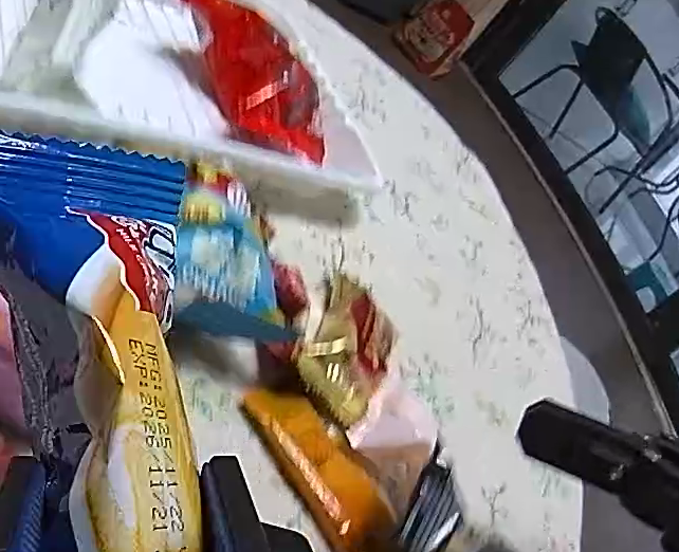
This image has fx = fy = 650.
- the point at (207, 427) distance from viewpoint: 9.2 inches
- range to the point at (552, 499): 14.6 inches
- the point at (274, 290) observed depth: 9.8 inches
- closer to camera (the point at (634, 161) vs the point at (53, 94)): The point at (53, 94)
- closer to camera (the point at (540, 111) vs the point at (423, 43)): The point at (423, 43)
